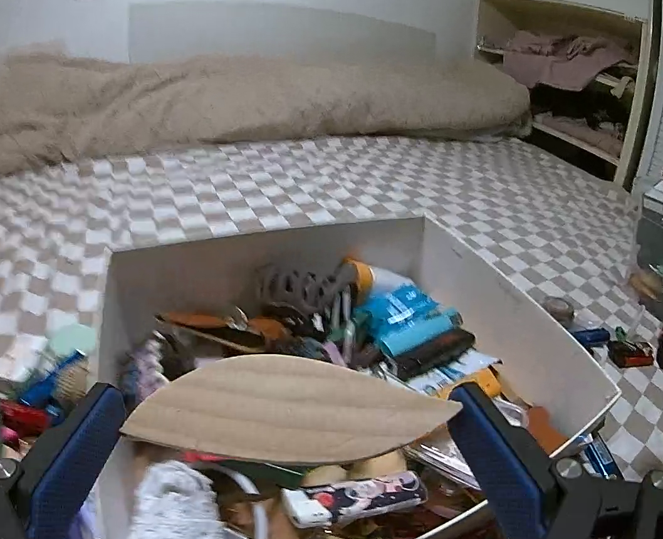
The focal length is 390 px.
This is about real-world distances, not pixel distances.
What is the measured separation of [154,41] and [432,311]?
45.20 inches

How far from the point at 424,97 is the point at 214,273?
99.7 cm

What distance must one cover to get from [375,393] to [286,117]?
3.102 ft

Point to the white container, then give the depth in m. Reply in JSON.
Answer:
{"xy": [524, 311], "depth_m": 0.286}

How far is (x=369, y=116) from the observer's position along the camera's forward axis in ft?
3.333

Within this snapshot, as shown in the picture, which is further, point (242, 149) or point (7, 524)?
point (242, 149)

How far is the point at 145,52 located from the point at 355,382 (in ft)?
4.050

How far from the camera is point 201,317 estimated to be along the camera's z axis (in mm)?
307

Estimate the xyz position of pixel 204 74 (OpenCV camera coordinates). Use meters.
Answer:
(-0.334, -0.540, 0.922)

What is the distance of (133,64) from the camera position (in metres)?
0.850

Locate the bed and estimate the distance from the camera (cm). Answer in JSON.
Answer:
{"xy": [224, 198], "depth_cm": 63.6}

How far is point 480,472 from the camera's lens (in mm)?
87

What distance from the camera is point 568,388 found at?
0.245 metres

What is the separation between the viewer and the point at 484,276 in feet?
1.066

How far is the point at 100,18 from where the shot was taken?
81.9 cm

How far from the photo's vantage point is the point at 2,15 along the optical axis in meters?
0.634

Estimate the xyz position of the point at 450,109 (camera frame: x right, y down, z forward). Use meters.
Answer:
(0.386, -0.498, 1.104)

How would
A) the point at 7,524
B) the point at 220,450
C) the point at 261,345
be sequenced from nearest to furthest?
the point at 7,524 → the point at 220,450 → the point at 261,345

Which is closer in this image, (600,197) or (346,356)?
(346,356)
